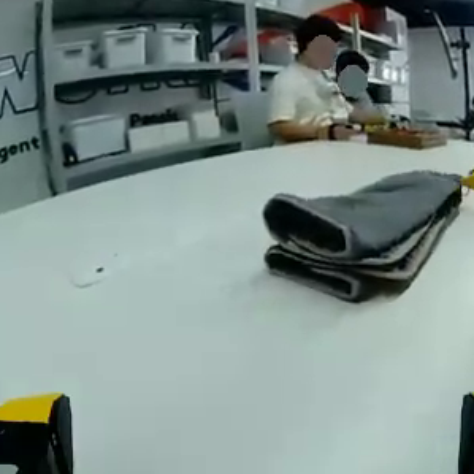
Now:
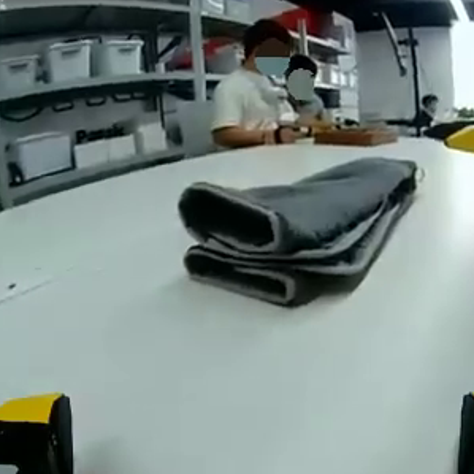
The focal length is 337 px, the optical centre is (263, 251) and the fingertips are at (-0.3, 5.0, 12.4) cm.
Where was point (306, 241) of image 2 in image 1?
[370, 251]
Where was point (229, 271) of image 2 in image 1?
[303, 270]
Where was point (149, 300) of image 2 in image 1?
[228, 292]
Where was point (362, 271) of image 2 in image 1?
[412, 276]
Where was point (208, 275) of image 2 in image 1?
[285, 271]
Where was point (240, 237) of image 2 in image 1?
[315, 242]
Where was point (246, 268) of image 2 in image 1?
[319, 269]
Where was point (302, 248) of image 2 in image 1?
[366, 256]
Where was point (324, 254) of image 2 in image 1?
[382, 262]
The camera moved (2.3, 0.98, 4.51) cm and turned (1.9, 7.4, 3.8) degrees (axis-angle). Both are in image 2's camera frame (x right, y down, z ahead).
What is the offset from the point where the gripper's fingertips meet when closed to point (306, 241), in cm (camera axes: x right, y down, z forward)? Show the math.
Same point in image 1: (370, 251)
Lens distortion: too large to triangulate
Depth by eye ≈ 21.9 cm
Right of the camera = (x − centre x) × depth ÷ focal length = (306 − 263) × 21.9 ÷ 337 = 2.8 cm
Down from the camera = (y − centre y) × depth ÷ focal length = (241 − 251) × 21.9 ÷ 337 = -0.6 cm
From the fingertips = (right, down, depth) − fingertips = (2.8, -0.6, 21.9) − (-0.3, 5.0, 12.4) = (3.1, -5.6, 9.5) cm
Is that point where the fingertips would close? no
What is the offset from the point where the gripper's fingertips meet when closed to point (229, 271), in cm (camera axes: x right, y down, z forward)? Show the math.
Same point in image 1: (303, 270)
Lens distortion: small
Without the rotation = (303, 270) rotated by (-1.9, -7.4, -3.8) degrees = (261, 280)
Shift in x = 261 − 229 = 32 px
Pixels from centre = 261 − 263 = -2 px
Depth = (focal length × move right − pixels from centre × move ahead) ÷ shift = (337 × 2.3 − (-2) × 4.51) ÷ 32 = (775.1 − (-9.02)) ÷ 32 = 784.12 ÷ 32 = 24.5 cm
Right of the camera = (x − centre x) × depth ÷ focal length = (229 − 263) × 24.5 ÷ 337 = -2.5 cm
Down from the camera = (y − centre y) × depth ÷ focal length = (271 − 251) × 24.5 ÷ 337 = 1.5 cm
From the fingertips = (right, down, depth) − fingertips = (-2.5, 1.5, 24.5) − (-0.3, 5.0, 12.4) = (-2.2, -3.5, 12.1) cm
Is that point where the fingertips would close? no
